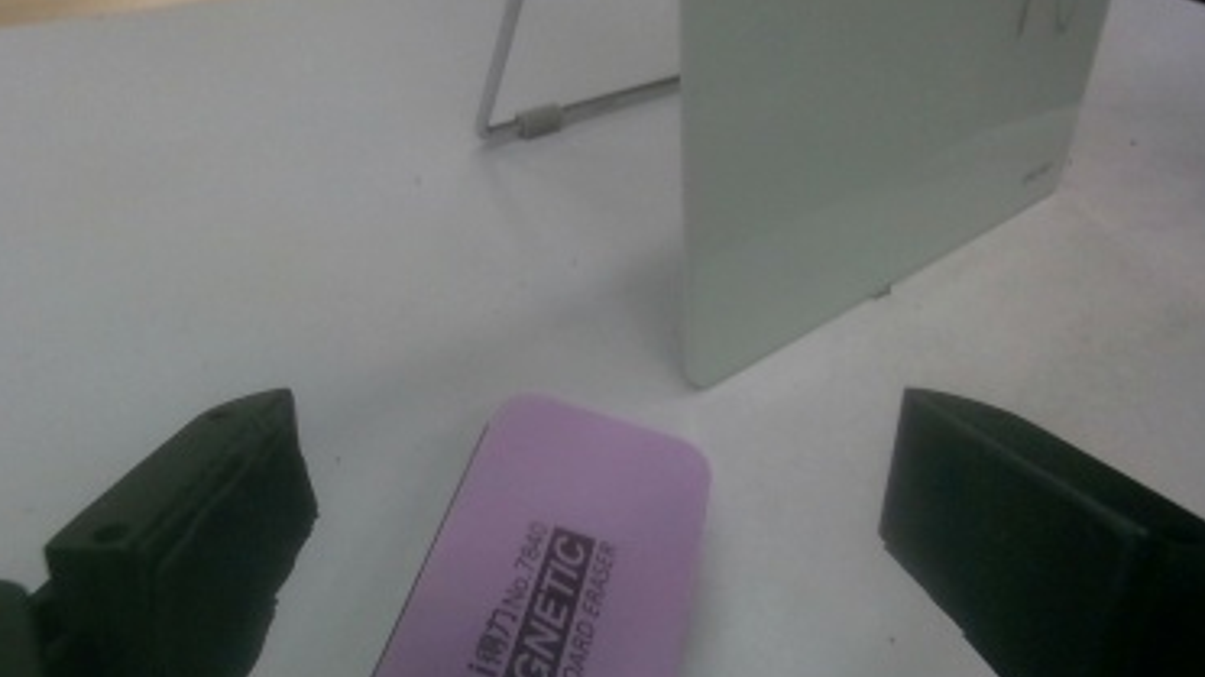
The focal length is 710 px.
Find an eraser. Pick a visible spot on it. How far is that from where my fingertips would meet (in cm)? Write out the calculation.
Where the fingertips would meet: at (581, 426), depth ≈ 11.4 cm
Eraser: at (529, 665), depth ≈ 12.5 cm
Ahead = object depth - fingertip depth = 12.5 - 11.4 = 1.1 cm
Right of the fingertips ≈ -0.8 cm
Down from the fingertips ≈ 4.4 cm
Total distance = √(ahead² + right² + down²) = √(1.1² + (-0.8)² + 4.4²) = 4.6 cm
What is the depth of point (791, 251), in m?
0.204
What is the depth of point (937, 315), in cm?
23.8
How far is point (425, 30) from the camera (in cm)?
33.7
